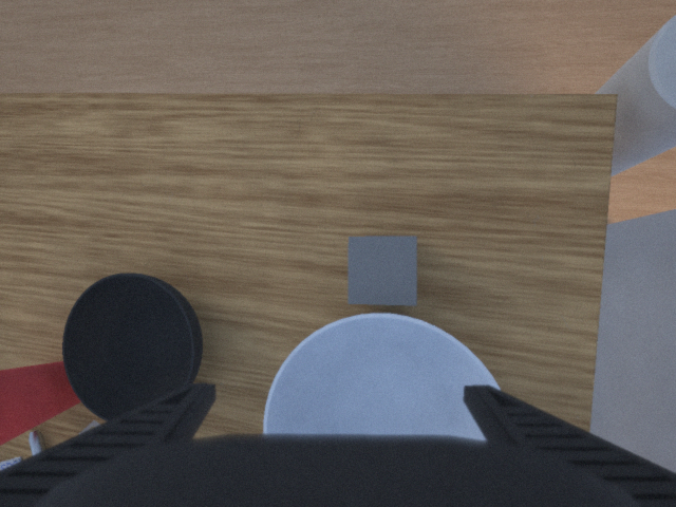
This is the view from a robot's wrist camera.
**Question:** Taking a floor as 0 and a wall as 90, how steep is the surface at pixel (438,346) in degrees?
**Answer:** 58

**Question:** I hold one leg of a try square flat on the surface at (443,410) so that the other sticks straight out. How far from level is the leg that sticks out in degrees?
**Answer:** 90

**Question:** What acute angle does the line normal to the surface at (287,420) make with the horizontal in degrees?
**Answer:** 23

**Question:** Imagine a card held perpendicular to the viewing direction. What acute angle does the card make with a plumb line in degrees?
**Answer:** 78

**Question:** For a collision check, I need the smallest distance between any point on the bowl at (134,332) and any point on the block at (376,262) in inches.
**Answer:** 5.4

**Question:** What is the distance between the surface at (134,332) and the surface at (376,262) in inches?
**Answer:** 10.4

